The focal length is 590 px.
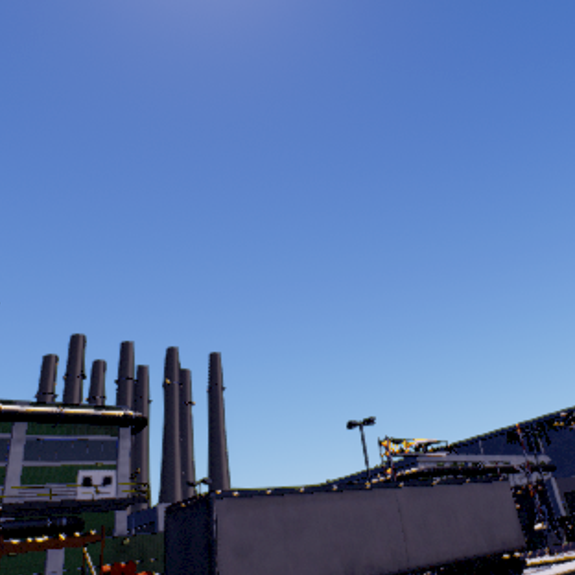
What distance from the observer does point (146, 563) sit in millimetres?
40979

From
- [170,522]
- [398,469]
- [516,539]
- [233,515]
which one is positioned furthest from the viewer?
[398,469]

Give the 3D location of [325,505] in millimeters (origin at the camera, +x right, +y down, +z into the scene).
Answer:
(1384, 6800, 20580)

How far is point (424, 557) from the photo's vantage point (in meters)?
22.5

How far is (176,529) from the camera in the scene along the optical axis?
1932cm

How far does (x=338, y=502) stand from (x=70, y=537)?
15310mm

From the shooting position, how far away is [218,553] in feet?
58.3

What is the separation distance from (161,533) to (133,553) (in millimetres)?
2091

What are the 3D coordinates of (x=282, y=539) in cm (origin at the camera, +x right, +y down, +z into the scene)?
(3, 720, 1919)

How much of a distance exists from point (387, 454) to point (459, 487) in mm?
21138

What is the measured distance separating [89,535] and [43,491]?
1753 centimetres

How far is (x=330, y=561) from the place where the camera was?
20.0 meters

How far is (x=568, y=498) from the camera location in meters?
58.1

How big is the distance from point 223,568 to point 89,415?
33.4 meters

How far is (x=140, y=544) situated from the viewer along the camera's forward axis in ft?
135

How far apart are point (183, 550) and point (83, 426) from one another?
33.4 m

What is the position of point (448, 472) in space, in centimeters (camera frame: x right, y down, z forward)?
(1889, 2041, 7066)

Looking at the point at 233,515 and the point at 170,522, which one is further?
the point at 170,522

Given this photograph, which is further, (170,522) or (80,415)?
(80,415)

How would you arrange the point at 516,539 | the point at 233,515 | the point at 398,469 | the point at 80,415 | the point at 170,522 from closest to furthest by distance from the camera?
the point at 233,515 < the point at 170,522 < the point at 516,539 < the point at 80,415 < the point at 398,469

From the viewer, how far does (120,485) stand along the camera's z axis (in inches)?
1961

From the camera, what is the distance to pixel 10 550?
30.3m
